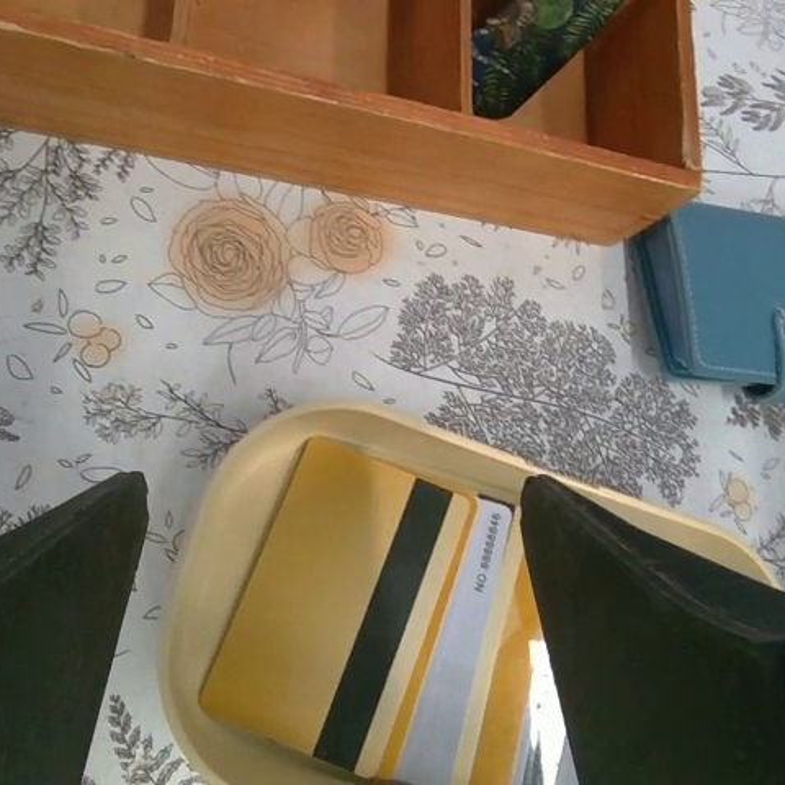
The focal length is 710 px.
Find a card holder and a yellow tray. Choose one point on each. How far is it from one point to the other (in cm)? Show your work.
Card holder: at (762, 293), depth: about 26.3 cm
Yellow tray: at (233, 756), depth: about 18.9 cm
Offset across the image: about 23.2 cm
Depth offset = 26.3 - 18.9 = 7.4 cm
Distance = sqrt(offset across the image^2 + depth offset^2) = sqrt(23.2^2 + 7.4^2) = 24.4 cm
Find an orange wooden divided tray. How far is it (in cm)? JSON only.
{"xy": [300, 90], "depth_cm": 19.3}
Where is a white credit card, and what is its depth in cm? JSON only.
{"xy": [445, 694], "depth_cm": 20.6}
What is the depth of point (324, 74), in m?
0.248
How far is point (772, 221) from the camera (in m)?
0.277
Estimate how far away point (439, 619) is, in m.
0.210
